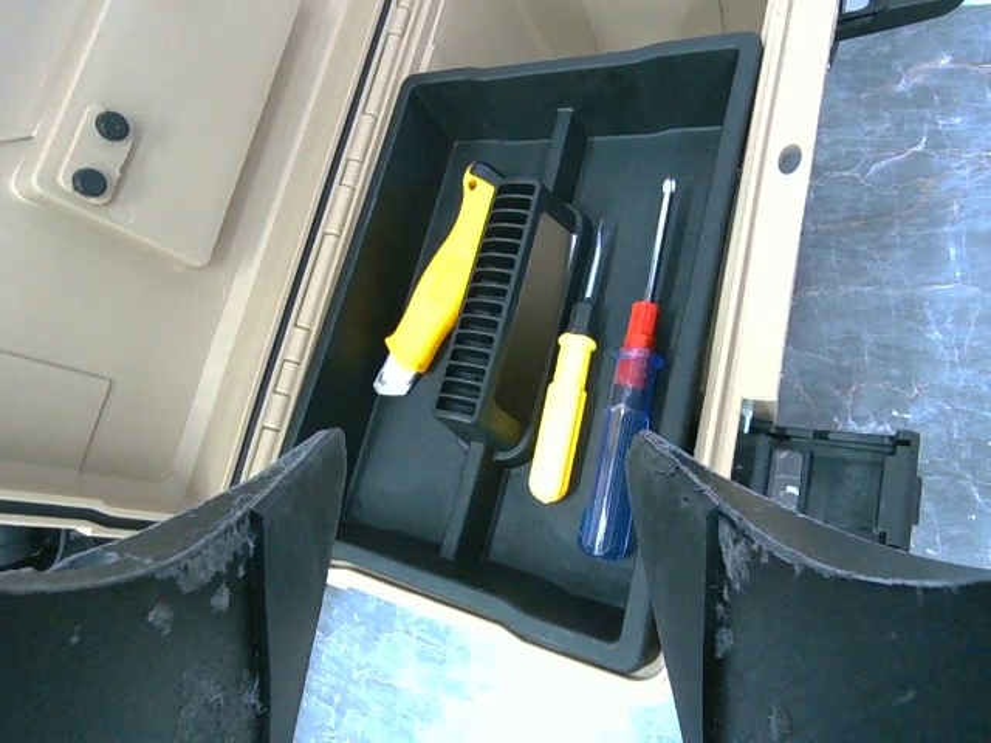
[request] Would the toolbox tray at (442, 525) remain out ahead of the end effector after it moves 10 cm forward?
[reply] No.
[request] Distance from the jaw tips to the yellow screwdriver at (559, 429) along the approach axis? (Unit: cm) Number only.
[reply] 8.2
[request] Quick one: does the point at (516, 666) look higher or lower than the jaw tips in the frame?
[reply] Lower.
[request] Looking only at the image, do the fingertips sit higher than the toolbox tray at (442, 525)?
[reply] Yes.
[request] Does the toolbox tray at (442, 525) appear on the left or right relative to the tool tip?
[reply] left
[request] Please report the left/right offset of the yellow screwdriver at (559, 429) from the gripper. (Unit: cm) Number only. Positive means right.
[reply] 3.5
